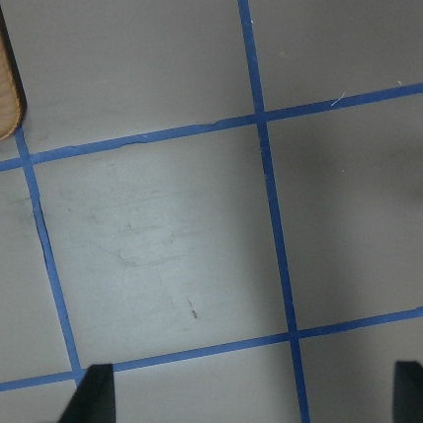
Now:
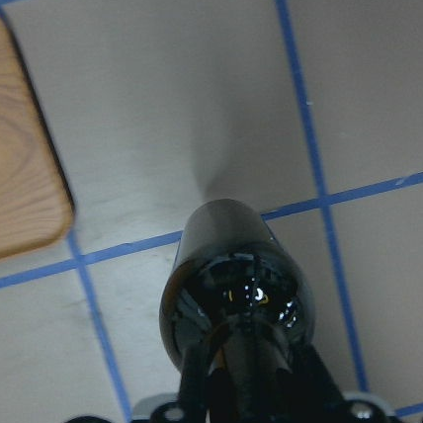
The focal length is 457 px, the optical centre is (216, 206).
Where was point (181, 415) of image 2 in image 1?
on the gripper
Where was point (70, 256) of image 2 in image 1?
[18, 155]
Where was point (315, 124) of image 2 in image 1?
[254, 42]
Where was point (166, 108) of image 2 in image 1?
[115, 18]
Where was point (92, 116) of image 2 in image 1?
[46, 20]
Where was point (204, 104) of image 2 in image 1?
[150, 16]
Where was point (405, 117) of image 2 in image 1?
[339, 42]
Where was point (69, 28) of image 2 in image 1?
out of view
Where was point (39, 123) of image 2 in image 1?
out of view
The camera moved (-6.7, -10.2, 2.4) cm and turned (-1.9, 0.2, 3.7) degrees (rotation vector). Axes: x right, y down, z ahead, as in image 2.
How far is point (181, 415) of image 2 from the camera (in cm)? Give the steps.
Same point in image 1: it moves with the camera, so can't triangulate
Depth by eye ≈ 11.2 cm
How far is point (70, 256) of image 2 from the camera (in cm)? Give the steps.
Same point in image 1: (18, 155)
Lens distortion: small
With the camera's turn undone = (18, 155) rotated by (1.9, -0.2, -3.7) degrees = (12, 153)
Disparity in y = 153 - 256 = -103 px
Pixels from centre = 153 - 206 = -53 px
Depth = (focal length × move down - pixels from centre × move ahead) / disparity = (457 × (-10.2) - (-53) × 2.4) / (-103) = (-4661.4 - (-127.2)) / (-103) = -4534.2 / (-103) = 44.0 cm
